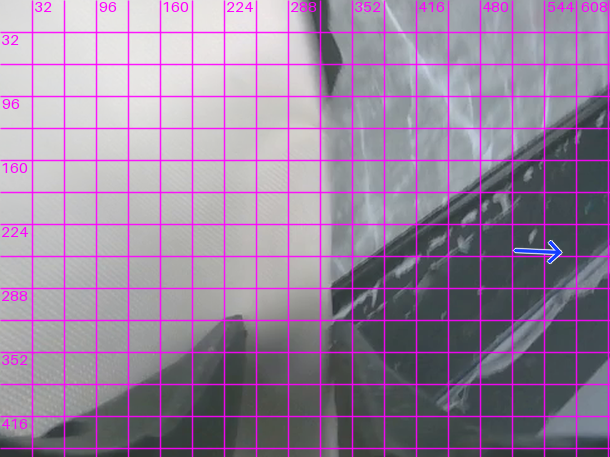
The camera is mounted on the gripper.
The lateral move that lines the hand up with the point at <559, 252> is 13.0 cm right.
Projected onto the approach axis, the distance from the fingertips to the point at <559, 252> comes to 9.9 cm.
